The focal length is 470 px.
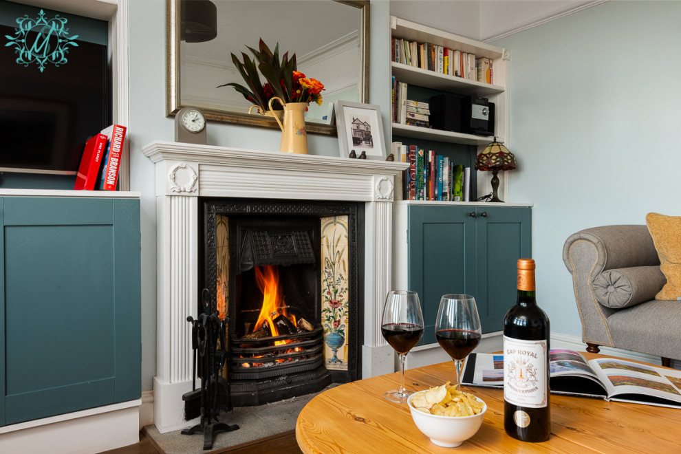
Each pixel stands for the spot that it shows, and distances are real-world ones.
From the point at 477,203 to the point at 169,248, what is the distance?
1935mm

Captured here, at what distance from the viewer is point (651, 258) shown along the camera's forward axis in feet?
8.41

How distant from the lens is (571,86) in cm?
325

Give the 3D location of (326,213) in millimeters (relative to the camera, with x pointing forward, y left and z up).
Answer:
(2516, 75, 71)

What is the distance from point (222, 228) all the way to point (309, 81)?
85 cm

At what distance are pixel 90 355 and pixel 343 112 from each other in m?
1.71

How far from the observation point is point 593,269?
7.76ft

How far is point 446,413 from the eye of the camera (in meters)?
0.75

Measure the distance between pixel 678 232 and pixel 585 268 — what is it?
500mm

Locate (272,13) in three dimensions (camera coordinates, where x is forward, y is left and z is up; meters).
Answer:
(2.44, 0.35, 1.10)

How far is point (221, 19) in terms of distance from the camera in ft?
7.52

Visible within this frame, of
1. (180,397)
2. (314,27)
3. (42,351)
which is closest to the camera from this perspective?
(42,351)

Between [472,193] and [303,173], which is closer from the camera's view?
[303,173]

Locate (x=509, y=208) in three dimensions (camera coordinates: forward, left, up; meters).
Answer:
(3.26, -1.17, 0.13)

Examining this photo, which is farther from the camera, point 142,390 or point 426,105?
point 426,105

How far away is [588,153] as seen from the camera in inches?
124

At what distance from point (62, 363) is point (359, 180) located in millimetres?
1590

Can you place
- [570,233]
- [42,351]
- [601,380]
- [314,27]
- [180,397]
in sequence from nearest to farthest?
[601,380] < [42,351] < [180,397] < [314,27] < [570,233]

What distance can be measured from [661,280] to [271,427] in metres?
2.05

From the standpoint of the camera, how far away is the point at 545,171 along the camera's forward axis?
3391 mm

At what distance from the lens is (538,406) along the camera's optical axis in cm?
74

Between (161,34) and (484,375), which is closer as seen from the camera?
(484,375)

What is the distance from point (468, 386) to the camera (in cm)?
104
